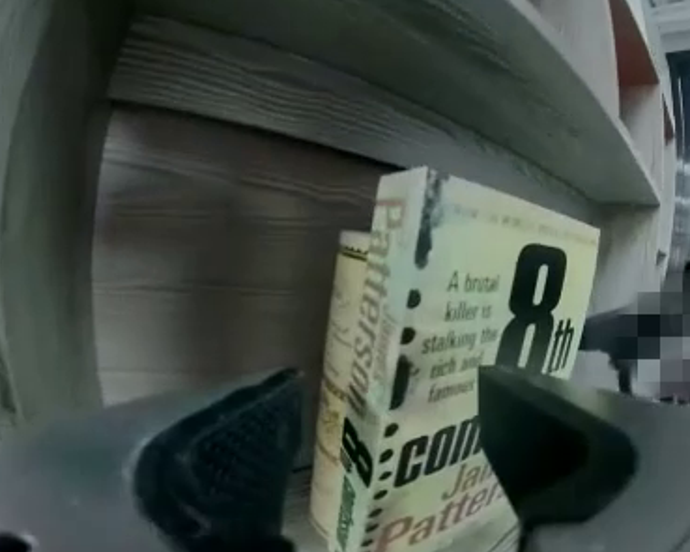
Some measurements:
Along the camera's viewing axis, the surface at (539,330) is fifteen centimetres out.
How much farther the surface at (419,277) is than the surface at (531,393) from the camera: four centimetres.
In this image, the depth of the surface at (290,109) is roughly sixteen centimetres.
